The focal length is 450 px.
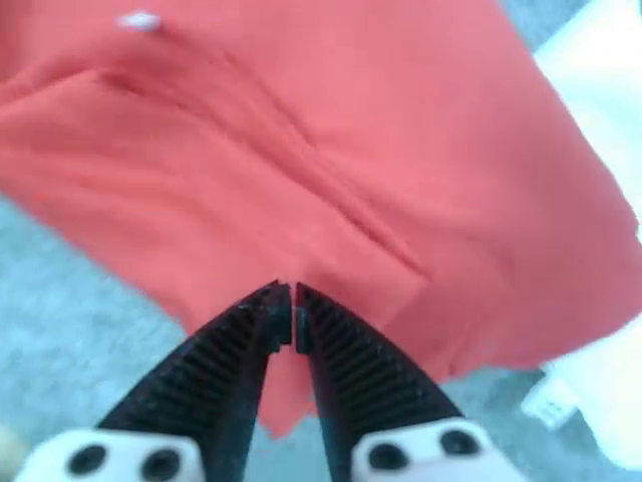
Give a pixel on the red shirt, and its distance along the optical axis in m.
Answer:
(401, 151), 0.132 m

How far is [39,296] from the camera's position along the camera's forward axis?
14.6 centimetres

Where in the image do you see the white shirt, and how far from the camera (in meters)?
[602,60], 0.124 meters

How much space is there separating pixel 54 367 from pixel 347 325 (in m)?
0.108

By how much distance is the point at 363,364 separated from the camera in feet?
0.326

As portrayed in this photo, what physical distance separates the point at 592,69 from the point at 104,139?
0.442 ft

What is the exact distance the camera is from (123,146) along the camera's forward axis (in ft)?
0.414

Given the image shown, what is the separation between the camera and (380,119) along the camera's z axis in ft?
0.429

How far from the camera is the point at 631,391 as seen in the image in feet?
0.510

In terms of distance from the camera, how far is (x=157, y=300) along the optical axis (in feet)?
0.464

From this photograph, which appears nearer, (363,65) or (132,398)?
(132,398)

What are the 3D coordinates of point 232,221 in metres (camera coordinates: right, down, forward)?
(-0.025, -0.004, 0.135)

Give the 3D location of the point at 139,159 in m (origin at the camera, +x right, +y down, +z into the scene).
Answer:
(-0.049, -0.021, 0.129)

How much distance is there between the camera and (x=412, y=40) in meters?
0.125

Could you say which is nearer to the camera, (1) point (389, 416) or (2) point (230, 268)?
(1) point (389, 416)

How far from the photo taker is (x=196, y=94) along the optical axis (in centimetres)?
12.6

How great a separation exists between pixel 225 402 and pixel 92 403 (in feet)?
0.327

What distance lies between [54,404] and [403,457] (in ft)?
0.454

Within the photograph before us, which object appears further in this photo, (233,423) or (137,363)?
(137,363)
